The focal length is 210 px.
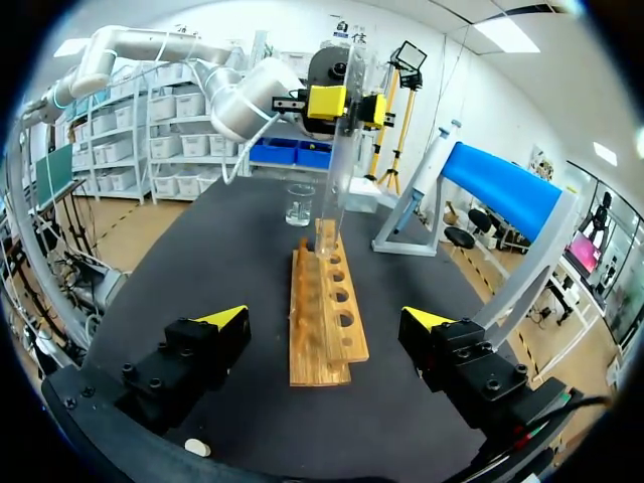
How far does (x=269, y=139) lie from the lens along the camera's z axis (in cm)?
207.4

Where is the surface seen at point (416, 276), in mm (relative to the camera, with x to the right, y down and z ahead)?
(181, 82, 397)

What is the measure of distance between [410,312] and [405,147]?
2.59 m

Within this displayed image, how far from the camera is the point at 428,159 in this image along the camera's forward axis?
30.5cm

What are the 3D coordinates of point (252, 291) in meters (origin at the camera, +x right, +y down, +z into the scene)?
(-0.114, 0.086, 0.306)

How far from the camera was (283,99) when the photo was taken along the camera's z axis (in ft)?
0.60

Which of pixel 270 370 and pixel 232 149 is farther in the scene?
pixel 232 149

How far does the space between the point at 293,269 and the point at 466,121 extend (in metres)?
3.03

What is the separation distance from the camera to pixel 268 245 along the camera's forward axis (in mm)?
413

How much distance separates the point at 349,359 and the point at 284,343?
0.12 metres

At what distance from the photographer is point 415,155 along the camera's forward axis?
7.613ft

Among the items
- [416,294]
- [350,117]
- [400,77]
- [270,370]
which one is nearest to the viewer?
[350,117]

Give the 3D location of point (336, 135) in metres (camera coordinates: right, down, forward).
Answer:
(0.007, -0.073, 0.142)

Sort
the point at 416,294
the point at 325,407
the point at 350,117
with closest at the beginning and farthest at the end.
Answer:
1. the point at 350,117
2. the point at 325,407
3. the point at 416,294

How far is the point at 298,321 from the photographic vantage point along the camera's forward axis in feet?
0.84

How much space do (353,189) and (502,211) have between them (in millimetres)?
428

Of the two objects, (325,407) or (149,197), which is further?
(149,197)

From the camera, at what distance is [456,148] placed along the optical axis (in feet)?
0.92

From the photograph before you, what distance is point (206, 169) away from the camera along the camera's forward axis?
1.96 m

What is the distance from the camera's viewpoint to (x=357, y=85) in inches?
4.57

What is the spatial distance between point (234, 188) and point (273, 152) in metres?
1.24

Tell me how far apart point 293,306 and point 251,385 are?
127 millimetres
